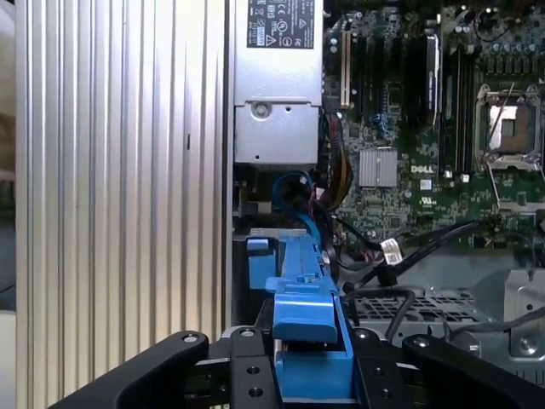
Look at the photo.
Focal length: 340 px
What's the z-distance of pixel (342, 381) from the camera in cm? I'd estimate 10.1 centimeters.
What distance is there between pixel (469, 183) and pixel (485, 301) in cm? Just about 13.5 centimeters.
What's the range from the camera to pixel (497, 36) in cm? 38.0 centimeters.
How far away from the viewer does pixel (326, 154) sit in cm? The depth is 38.6 centimeters.
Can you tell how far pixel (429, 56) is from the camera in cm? Roughly 31.9 centimeters from the viewpoint.
